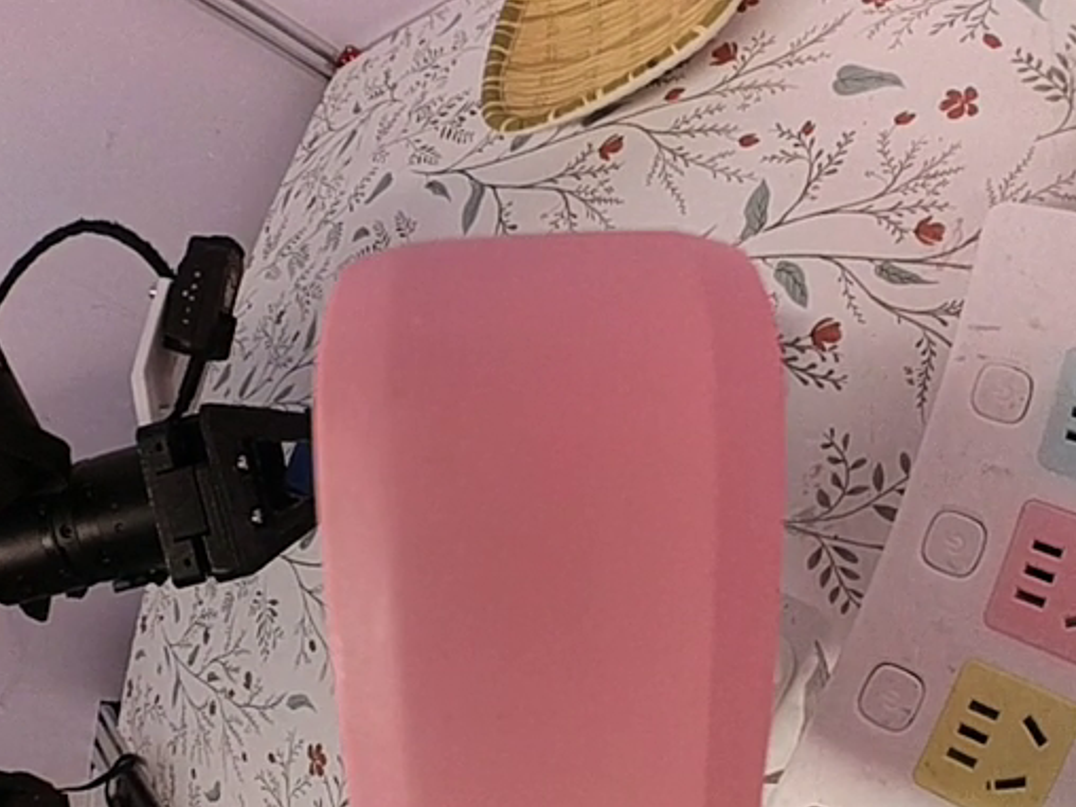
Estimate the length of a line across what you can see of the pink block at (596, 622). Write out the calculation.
Actual size ≈ 3.0 cm
Edges: (331, 622), (776, 622)
Size in pixels = 776 − 331 = 445 px
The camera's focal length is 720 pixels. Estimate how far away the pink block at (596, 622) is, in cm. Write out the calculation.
Depth = focal length × actual size ÷ size in pixels = 720 × 3.0 ÷ 445 = 4.9 cm
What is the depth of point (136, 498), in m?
0.262
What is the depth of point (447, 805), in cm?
4.5
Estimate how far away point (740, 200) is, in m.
0.270
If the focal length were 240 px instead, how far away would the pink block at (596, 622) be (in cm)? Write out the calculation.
Depth = focal length × actual size ÷ size in pixels = 240 × 3.0 ÷ 445 = 1.6 cm
